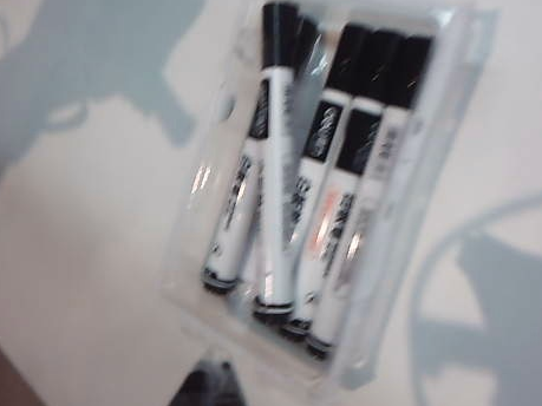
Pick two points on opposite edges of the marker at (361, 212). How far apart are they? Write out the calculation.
Physical size ≈ 13.9 cm
Edge pixels: (316, 356), (417, 37)
Size in the image = √((417 - 316)² + (356 - 37)²) = 335 px
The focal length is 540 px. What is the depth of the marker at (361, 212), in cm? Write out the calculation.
Depth = focal length · physical size / size in the image = 540 · 13.9 / 335 = 22.4 cm
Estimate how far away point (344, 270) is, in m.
0.227
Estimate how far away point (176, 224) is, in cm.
30.3
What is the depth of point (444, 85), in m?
0.206
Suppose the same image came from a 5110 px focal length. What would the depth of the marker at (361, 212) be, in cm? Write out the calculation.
Depth = focal length · physical size / size in the image = 5110 · 13.9 / 335 = 212.0 cm
